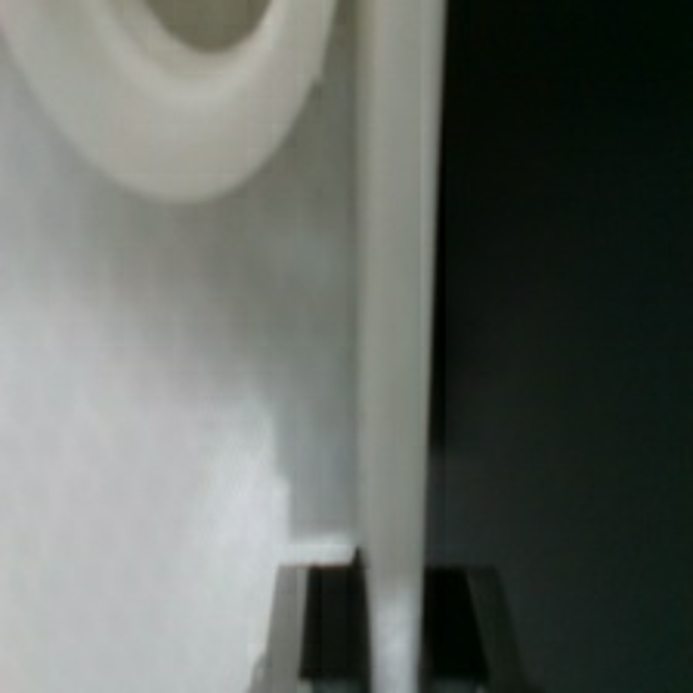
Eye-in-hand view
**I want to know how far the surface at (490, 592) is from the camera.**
From the lens, the surface at (490, 592) is about 10.1cm away.

